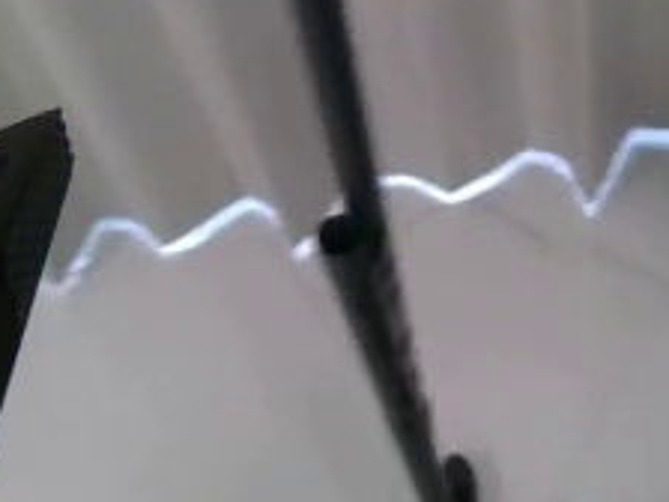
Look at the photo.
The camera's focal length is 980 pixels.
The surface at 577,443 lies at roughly 1175 mm from the camera.
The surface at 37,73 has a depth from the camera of 1180 mm.
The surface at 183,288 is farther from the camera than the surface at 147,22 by 269 mm.
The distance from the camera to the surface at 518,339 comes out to 1275 mm.
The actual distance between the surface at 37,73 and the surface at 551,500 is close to 798 mm.
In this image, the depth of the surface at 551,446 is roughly 1180 mm.
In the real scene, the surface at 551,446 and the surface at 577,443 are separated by 32 mm, point to point.
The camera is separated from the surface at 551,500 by 1144 mm.
